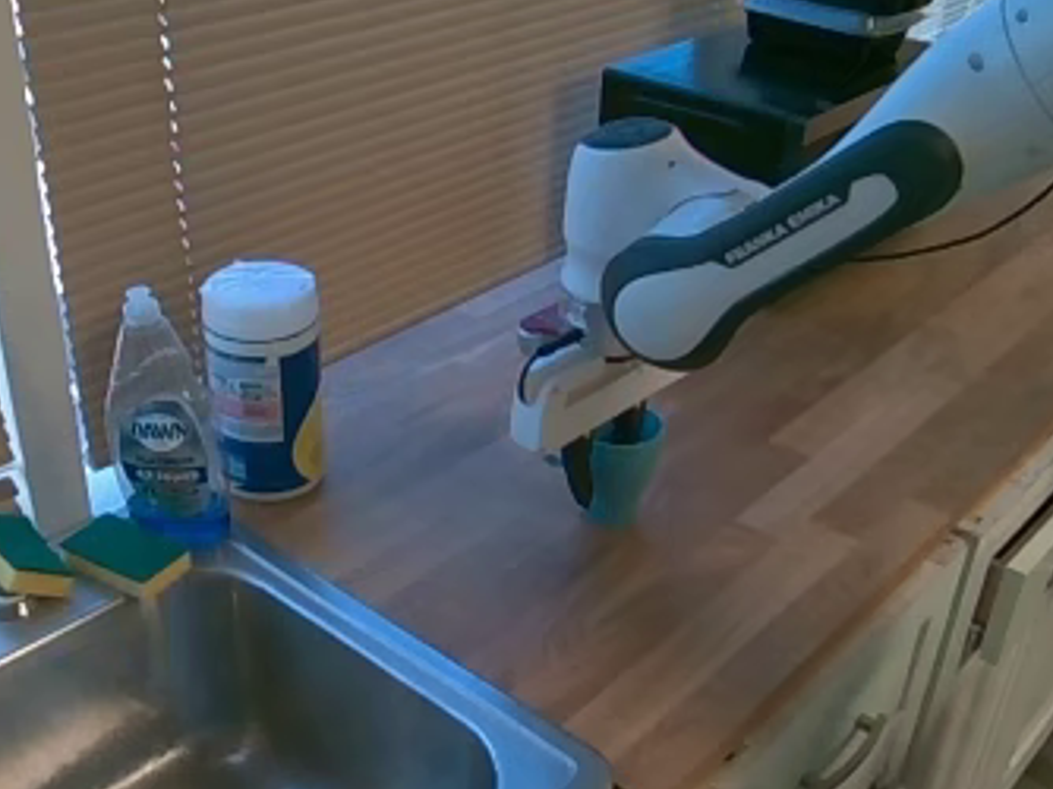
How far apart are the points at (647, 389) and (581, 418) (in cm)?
8.1
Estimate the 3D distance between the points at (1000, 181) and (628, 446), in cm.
43.5
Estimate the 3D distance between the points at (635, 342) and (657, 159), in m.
0.144
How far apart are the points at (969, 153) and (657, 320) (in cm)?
21.4
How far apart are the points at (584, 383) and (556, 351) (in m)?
0.043
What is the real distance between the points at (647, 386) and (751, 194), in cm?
22.0
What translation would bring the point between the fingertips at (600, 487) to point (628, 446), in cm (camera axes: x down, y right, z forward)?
-3.7, 2.2, -1.7
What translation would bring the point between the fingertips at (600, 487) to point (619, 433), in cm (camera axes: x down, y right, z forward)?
-4.9, 1.4, -1.3
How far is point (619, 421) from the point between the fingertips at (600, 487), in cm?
6.4
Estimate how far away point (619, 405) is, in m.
1.073
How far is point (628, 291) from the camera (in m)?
0.867
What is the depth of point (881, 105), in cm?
77.0
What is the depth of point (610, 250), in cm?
96.2
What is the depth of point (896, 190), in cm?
75.3
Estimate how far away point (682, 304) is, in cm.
84.8
